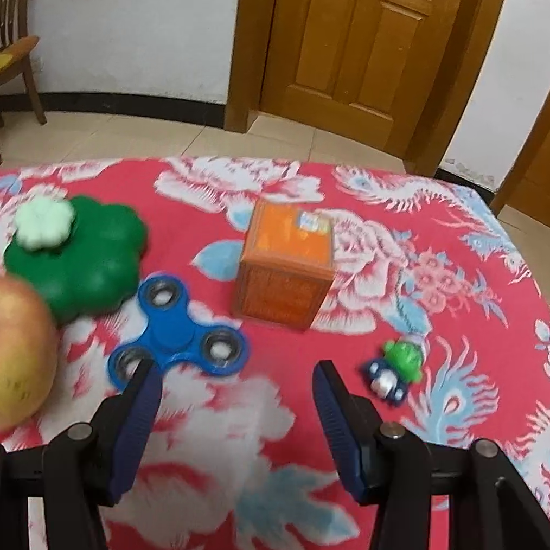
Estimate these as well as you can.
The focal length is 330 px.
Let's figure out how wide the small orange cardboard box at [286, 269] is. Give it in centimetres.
4.3 cm
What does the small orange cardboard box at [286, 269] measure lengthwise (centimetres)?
6.3 cm
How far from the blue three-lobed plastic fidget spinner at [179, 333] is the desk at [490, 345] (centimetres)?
21.1 cm
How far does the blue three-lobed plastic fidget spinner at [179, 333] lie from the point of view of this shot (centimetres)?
16.4 cm
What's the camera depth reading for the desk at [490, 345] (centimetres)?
18.6 cm
